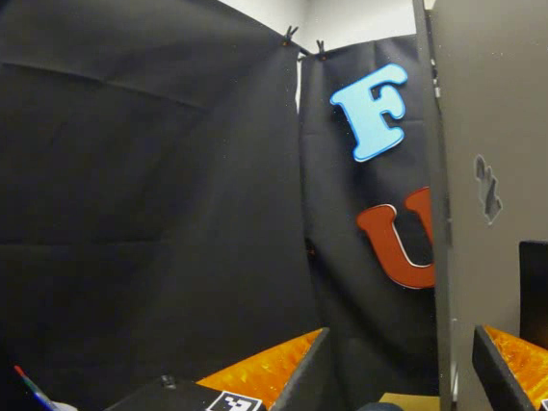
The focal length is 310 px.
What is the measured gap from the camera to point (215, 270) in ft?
2.453

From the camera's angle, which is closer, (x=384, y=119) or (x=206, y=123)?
(x=206, y=123)

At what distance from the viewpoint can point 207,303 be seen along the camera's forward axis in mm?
720

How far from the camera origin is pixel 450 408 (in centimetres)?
29.3

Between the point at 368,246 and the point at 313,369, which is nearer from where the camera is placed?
the point at 313,369

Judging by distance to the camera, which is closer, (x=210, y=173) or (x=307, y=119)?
(x=210, y=173)

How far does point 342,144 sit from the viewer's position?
0.963 metres

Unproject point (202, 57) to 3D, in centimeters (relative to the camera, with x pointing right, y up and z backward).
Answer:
(-22.5, 40.4, -70.6)

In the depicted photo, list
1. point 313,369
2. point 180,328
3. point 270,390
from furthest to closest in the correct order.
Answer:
point 180,328, point 313,369, point 270,390

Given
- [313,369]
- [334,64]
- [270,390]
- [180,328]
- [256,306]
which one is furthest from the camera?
[334,64]

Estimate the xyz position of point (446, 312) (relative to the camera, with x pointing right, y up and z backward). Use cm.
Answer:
(18.0, -14.0, -29.0)

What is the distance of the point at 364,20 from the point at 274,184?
103.0 centimetres

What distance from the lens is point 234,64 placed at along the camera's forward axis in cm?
78.4

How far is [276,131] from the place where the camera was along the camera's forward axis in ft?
3.005

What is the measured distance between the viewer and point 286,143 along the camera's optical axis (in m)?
0.944

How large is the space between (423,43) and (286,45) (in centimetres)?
74.4

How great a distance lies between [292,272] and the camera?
915 mm

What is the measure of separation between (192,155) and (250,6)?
0.968m

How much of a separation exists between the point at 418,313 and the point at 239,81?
932 millimetres

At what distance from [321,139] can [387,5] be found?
90.2 centimetres

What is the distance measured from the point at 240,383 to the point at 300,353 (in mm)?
36

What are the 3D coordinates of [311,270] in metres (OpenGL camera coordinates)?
(0.113, -0.239, -0.996)

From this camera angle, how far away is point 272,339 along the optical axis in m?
0.820
